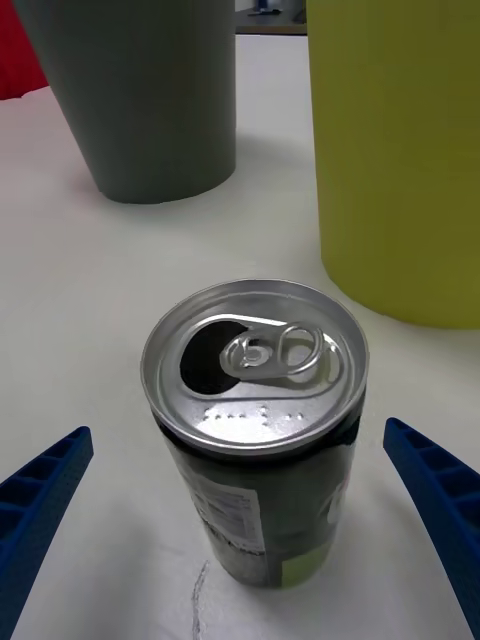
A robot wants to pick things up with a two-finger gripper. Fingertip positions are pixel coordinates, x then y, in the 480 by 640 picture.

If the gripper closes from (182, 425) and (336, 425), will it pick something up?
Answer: No

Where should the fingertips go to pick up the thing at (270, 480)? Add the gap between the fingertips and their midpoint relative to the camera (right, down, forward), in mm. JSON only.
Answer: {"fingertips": [[127, 428], [393, 414]], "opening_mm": 74, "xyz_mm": [6, 28, 109]}

